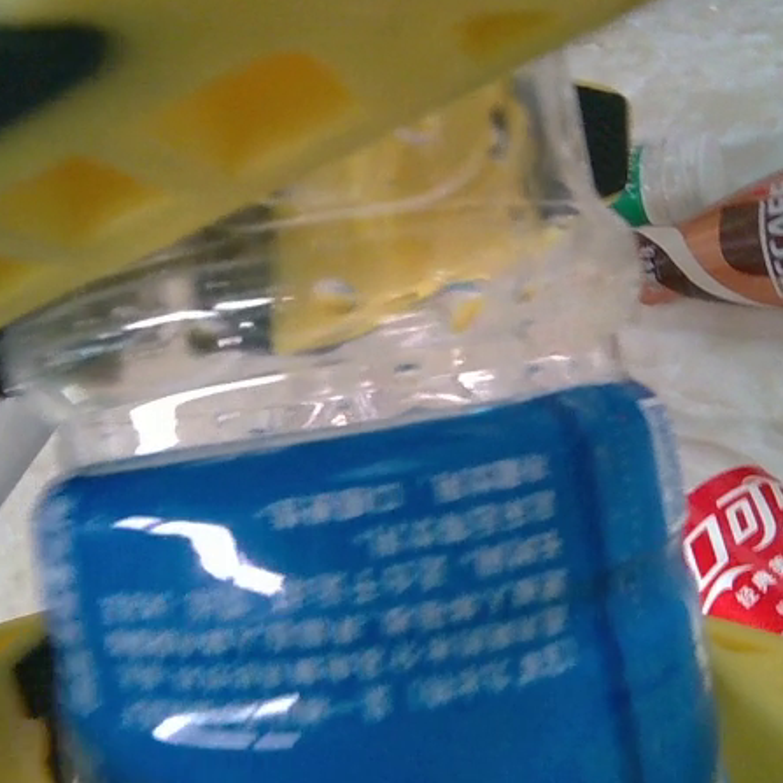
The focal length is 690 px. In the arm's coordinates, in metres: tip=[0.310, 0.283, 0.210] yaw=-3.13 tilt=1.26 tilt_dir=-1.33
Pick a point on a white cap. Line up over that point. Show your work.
White cap: at (680, 167)
Where the gripper would land: (364, 644)
Offset right in the picture ≈ 0.079 m
Offset up in the picture ≈ 0.245 m
Picture right, in the arm's axes = (cos(yaw), sin(yaw)) = (cos(-3.13), sin(-3.13)) = (-1.000, -0.012)
Picture up, in the arm's axes = (-sin(yaw), cos(yaw)) = (0.012, -1.000)
Move = offset right × picture right + offset up × picture up = 0.079 × (-1.000, -0.012) + 0.245 × (0.012, -1.000) = (-0.076, -0.246) m
New position = tip + move = (0.310, 0.283) + (-0.076, -0.246) = (0.234, 0.037) m
Distance to move = √((-0.076)² + (-0.246)²) = 0.257 m
Already lined up (within 0.02 m)? 0.257 ≥ 0.02, so no
